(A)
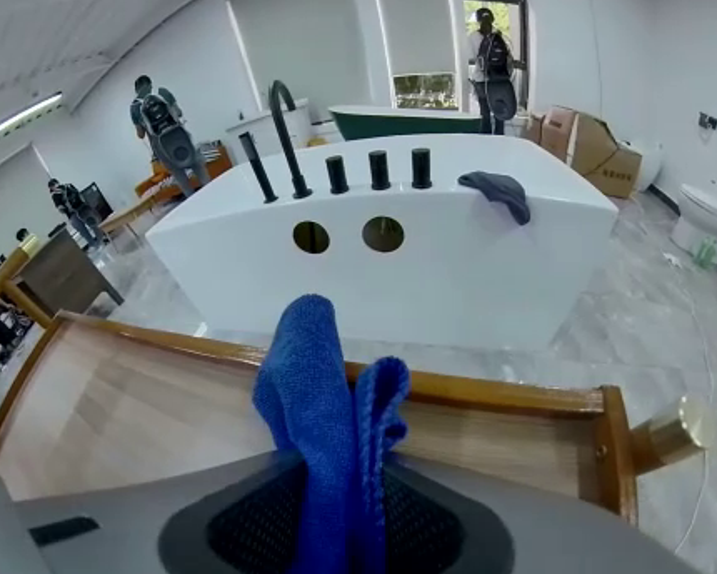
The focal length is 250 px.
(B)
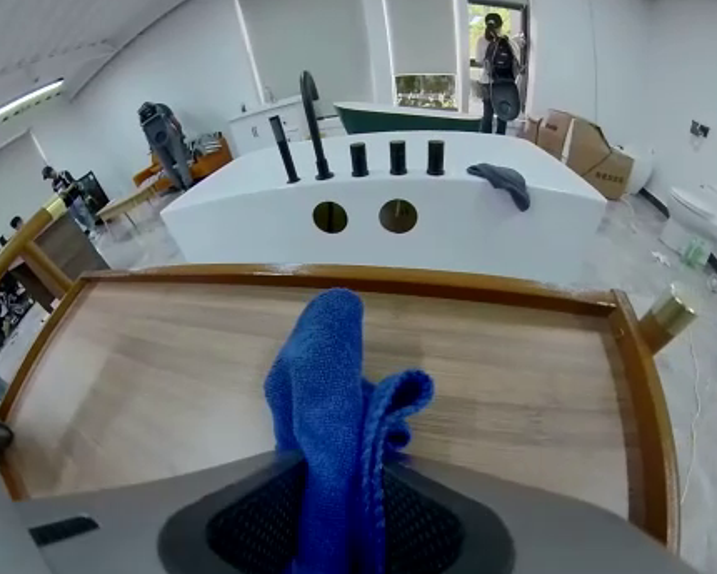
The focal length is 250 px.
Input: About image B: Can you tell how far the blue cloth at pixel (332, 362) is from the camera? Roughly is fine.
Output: Approximately 98 mm.
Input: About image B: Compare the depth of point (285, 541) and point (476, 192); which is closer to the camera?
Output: Point (285, 541).
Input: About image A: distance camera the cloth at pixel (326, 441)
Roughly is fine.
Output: Approximately 82 mm.
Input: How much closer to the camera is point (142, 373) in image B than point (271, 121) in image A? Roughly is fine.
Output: 2532 mm.
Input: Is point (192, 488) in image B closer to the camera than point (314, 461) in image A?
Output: Yep.
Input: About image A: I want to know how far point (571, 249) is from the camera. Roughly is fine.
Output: Approximately 549 mm.
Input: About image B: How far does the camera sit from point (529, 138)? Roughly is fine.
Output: Approximately 2411 mm.
